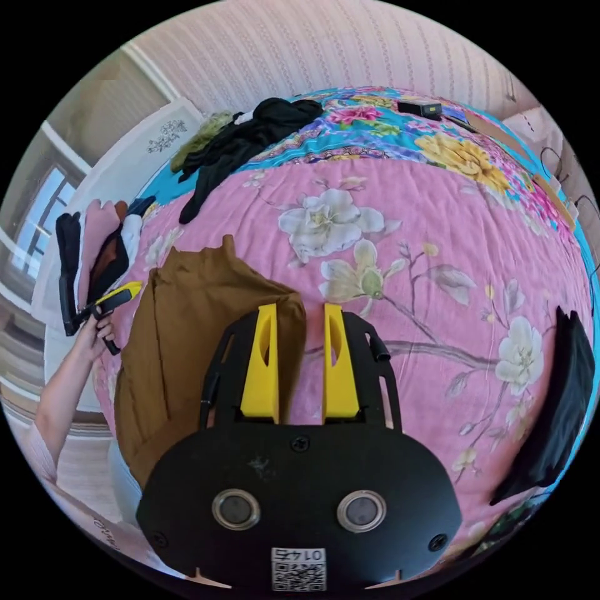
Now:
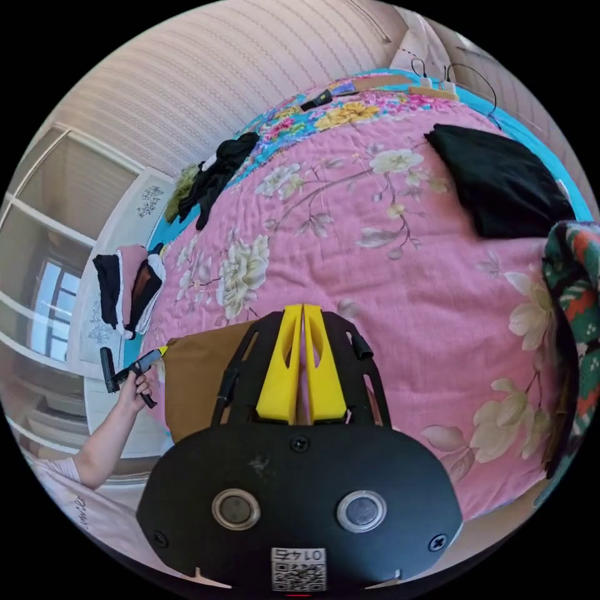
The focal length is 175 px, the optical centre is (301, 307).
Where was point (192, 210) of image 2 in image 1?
[194, 175]
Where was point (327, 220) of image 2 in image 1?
hidden
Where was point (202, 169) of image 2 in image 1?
[235, 121]
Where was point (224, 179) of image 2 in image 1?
[249, 151]
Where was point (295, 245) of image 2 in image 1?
hidden
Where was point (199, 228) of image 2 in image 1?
[183, 219]
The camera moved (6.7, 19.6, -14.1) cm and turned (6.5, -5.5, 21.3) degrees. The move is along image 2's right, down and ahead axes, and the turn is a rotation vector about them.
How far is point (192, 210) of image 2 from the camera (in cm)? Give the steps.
Match in image 1: (194, 175)
Lens distortion: too large to triangulate
Estimated depth ≈ 60.9 cm
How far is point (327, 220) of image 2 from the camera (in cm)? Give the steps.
Match in image 1: hidden, so can't triangulate
Estimated depth ≈ 22.9 cm
